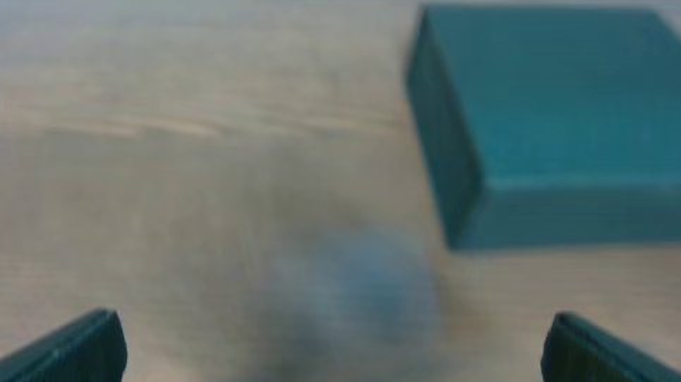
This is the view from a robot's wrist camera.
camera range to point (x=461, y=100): 288 millimeters.
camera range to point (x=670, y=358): 290 millimeters.
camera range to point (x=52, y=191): 320 millimeters.
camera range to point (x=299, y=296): 292 millimeters.
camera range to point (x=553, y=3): 524 millimeters.
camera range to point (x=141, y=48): 417 millimeters.
